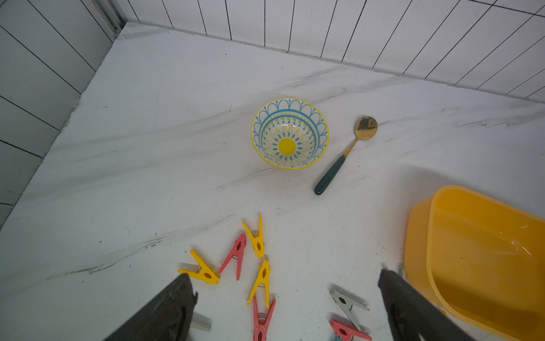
### Can you estimate how wide the patterned bowl at x=290, y=133 actually is?
[a] 120 mm
[b] 234 mm
a

### Find the depth of the patterned bowl at x=290, y=133.
[a] 964 mm
[b] 342 mm
[c] 574 mm
b

### Could you check which is nearer to the camera, the gold spoon at x=366, y=127 or the grey clothespin at x=345, y=302?
[a] the grey clothespin
[b] the gold spoon
a

### Depth of the dark green handle at x=328, y=176 from the viewer?
[a] 321 mm
[b] 97 mm
[c] 145 mm
[d] 216 mm
a

